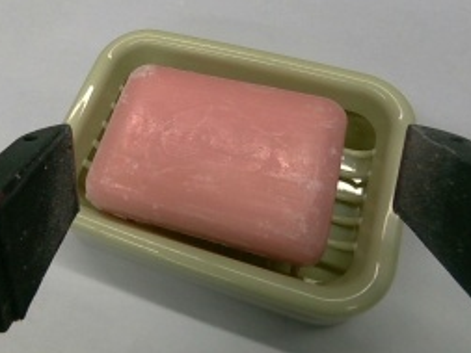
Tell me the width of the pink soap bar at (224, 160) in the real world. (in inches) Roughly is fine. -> 2 in
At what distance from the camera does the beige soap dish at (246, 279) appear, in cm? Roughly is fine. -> 12 cm
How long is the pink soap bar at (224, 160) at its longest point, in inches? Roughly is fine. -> 3 in
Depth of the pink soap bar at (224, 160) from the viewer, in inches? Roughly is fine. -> 5 in
